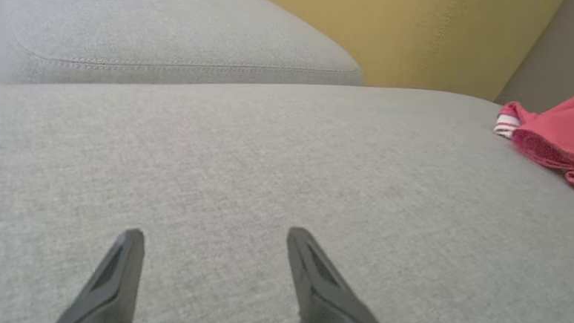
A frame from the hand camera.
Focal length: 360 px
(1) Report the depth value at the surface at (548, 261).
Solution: Approximately 20.8 centimeters.
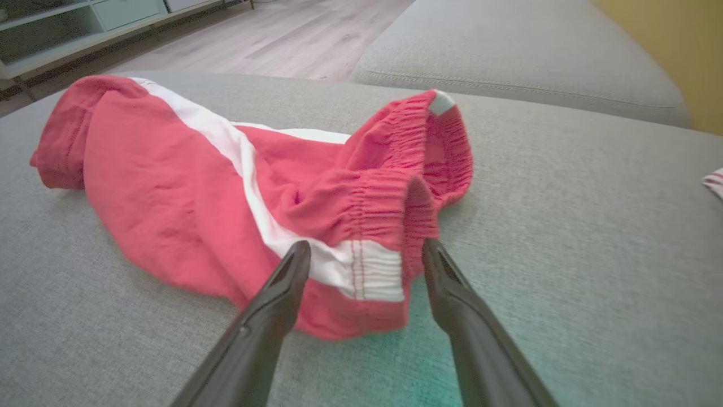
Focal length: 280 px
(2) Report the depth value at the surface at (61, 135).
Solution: Approximately 18.3 centimeters.
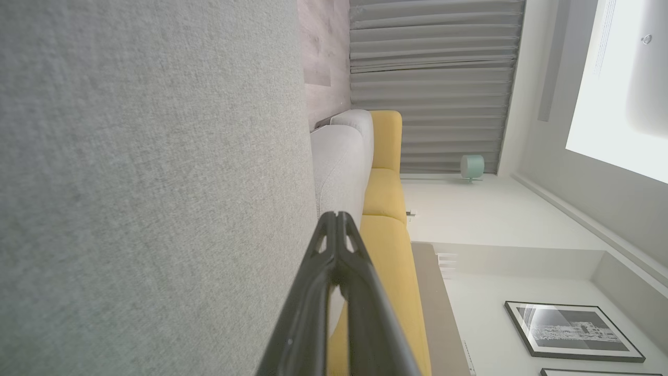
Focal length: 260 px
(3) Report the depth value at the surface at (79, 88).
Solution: Approximately 8.8 centimeters.
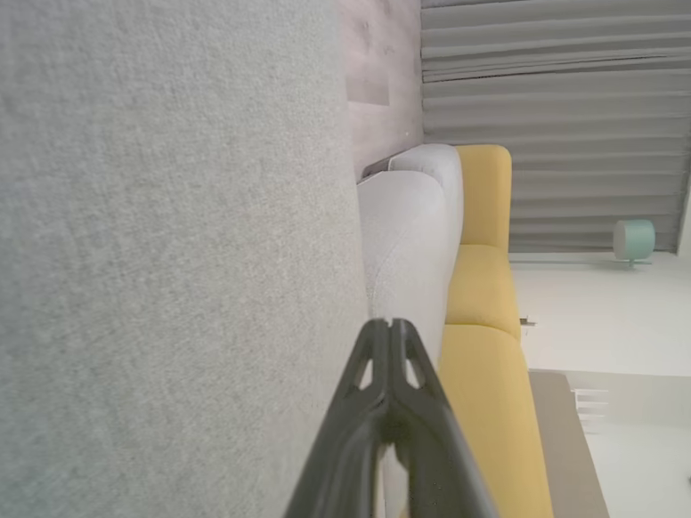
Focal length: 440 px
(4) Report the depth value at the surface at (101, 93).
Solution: Approximately 13.0 centimeters.
